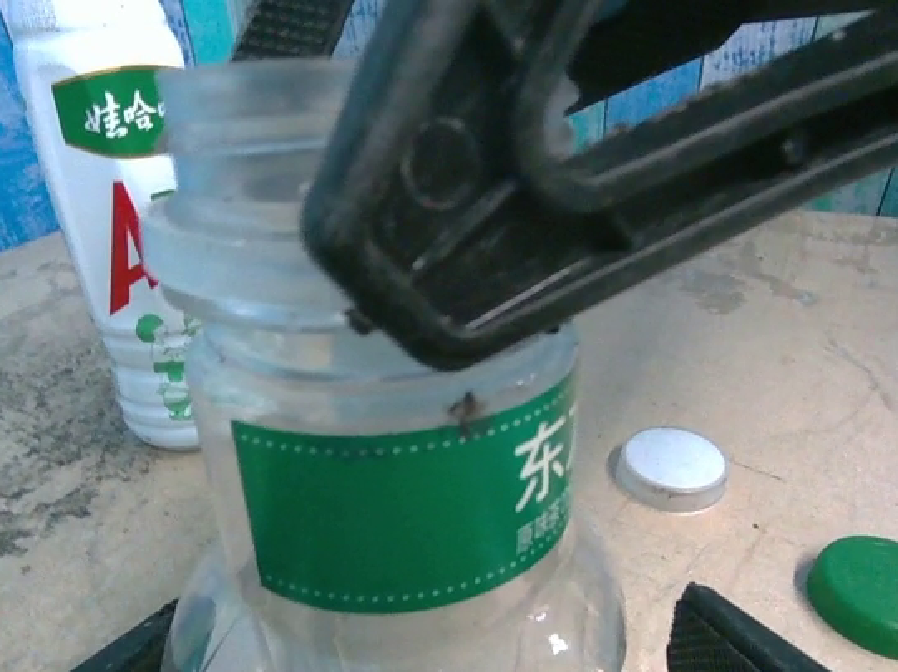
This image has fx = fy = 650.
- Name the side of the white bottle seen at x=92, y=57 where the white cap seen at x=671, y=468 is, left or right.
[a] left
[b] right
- b
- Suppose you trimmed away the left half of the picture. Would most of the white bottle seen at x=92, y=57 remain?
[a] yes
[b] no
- b
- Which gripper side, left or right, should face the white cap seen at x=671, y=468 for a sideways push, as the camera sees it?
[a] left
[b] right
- b
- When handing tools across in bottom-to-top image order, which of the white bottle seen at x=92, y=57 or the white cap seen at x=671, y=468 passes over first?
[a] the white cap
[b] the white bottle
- a
